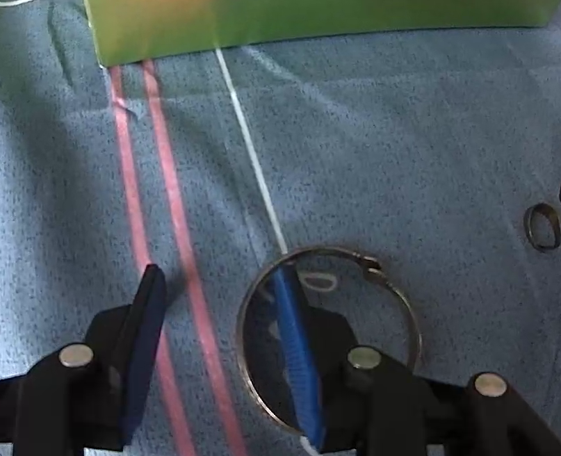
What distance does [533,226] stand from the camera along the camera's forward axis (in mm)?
160

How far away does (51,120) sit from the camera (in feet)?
0.47

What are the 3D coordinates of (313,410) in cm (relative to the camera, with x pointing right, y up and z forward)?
(0.7, -3.4, 7.5)

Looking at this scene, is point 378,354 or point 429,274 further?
point 429,274

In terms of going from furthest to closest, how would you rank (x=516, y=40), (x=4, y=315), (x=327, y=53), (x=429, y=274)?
(x=516, y=40) > (x=327, y=53) > (x=429, y=274) > (x=4, y=315)

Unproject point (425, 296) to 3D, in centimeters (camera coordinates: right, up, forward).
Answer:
(5.0, -2.4, 14.1)

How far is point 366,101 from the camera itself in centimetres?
17.0

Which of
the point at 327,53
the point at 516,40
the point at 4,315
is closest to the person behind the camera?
the point at 4,315

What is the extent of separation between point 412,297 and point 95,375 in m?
0.10

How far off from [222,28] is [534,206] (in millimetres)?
150

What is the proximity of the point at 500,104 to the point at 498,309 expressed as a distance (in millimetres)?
102

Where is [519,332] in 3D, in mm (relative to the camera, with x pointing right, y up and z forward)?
(91, -42, 140)

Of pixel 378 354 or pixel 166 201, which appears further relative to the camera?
pixel 166 201

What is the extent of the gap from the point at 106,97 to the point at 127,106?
11mm

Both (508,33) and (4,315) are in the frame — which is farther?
(508,33)

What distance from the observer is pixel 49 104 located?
0.478 ft

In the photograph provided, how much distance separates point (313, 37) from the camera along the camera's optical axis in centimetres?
18.2

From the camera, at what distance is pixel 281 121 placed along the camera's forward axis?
6.29 inches

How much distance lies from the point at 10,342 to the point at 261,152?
10.8cm

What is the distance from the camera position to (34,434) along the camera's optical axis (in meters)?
0.06

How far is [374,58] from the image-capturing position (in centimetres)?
18.2

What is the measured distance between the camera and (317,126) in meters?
0.16

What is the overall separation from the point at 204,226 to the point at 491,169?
0.12m
